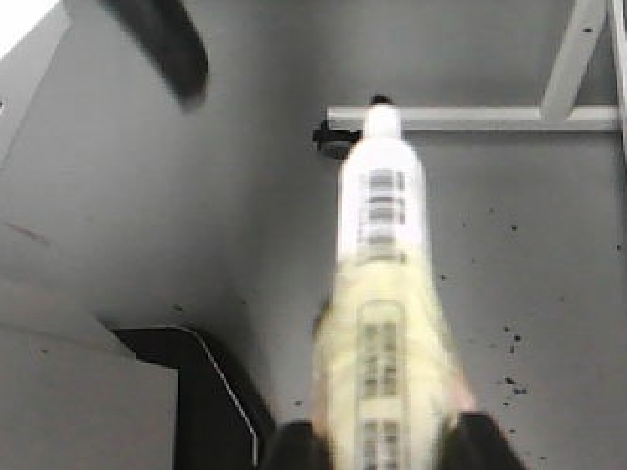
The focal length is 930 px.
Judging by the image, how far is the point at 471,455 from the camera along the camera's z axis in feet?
0.330

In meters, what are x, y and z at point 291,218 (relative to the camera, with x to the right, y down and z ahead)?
(-0.028, -0.021, 1.225)

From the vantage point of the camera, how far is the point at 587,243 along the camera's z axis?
116.5cm

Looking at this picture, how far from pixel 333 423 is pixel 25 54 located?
1.395 feet

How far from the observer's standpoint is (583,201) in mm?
1186

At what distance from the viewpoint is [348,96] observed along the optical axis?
1.290 m

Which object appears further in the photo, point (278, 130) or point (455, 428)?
point (278, 130)

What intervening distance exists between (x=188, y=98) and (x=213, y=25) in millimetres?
1200

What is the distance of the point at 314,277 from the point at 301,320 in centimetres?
5.8

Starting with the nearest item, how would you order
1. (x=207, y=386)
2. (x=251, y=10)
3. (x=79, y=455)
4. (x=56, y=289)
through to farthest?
(x=79, y=455)
(x=207, y=386)
(x=56, y=289)
(x=251, y=10)

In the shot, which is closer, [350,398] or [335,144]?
[350,398]

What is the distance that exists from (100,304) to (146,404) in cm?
36.6

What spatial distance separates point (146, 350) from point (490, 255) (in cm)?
44.1

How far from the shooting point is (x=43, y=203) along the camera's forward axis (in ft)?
4.127

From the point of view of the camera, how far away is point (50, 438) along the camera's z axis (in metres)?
0.684

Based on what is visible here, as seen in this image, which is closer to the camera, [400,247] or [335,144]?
[400,247]

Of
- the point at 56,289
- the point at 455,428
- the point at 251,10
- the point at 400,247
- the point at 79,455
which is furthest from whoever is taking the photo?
the point at 251,10

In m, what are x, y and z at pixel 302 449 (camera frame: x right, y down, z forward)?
(-0.001, 0.024, 0.105)

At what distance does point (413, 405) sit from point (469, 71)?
1.224 meters

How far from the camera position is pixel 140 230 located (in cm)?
123.4

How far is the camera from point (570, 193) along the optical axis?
1.191 metres

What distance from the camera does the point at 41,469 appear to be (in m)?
0.667

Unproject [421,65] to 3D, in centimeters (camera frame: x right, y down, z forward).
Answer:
(15.1, -23.6, 129.9)
